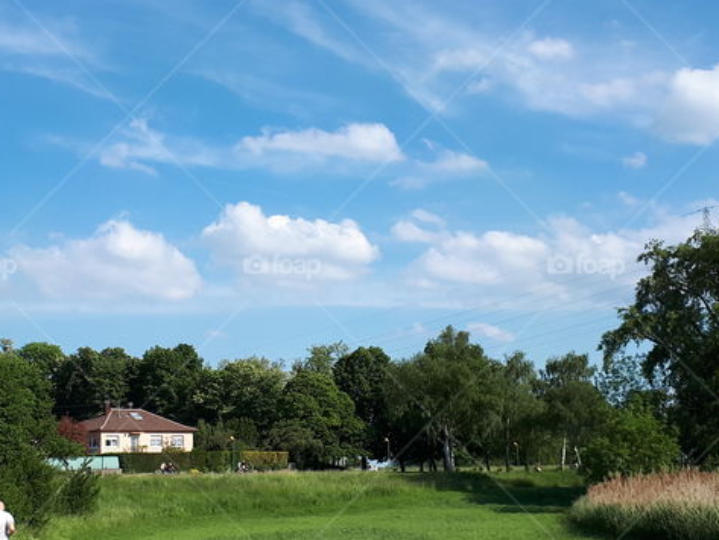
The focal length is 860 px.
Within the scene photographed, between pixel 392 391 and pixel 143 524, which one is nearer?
pixel 143 524

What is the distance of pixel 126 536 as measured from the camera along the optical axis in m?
30.6

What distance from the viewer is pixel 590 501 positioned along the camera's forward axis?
3044 centimetres

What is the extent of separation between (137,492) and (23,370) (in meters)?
10.8

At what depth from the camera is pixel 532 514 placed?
39330 millimetres

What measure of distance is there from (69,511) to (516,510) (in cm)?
2248

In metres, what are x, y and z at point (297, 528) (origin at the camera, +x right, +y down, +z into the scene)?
(-2.47, 10.28, 33.28)

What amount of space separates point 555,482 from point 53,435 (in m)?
39.5

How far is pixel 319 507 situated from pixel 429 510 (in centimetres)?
690

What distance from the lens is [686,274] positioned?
53024mm

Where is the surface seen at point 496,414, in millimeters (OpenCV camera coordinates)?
(10221, 11131, 66376)

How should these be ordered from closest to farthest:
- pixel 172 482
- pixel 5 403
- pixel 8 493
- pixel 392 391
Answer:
pixel 8 493 < pixel 5 403 < pixel 172 482 < pixel 392 391

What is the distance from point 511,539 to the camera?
26.0 meters

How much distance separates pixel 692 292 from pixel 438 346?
877 inches

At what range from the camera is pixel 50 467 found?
30217 mm

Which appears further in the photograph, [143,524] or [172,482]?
[172,482]

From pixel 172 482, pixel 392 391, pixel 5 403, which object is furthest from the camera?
pixel 392 391

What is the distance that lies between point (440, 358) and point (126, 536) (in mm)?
41442

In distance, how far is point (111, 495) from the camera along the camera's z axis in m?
41.7

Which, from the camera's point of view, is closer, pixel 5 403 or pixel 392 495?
pixel 5 403

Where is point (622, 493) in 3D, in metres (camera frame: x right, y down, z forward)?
(8.23, 7.15, 27.89)

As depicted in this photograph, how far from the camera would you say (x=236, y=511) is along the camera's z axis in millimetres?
44730

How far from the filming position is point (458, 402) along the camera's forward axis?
218ft
